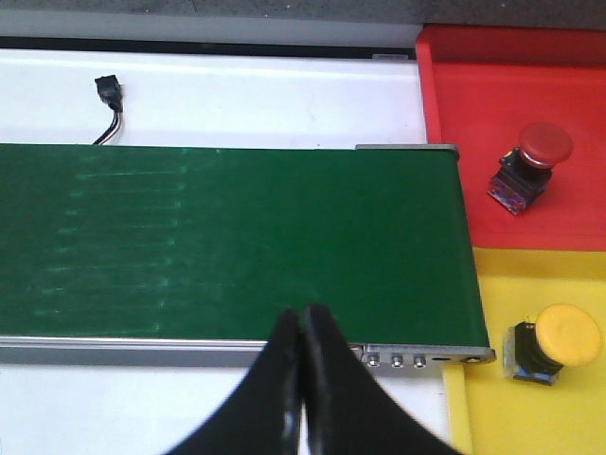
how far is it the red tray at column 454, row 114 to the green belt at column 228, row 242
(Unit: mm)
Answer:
275
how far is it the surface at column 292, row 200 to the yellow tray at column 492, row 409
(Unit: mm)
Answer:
202
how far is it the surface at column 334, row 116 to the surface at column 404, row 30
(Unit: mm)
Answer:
112
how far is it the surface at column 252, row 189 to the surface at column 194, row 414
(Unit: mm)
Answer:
164
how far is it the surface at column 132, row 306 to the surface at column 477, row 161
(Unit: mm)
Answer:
323
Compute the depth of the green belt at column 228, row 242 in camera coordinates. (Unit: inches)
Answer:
12.6
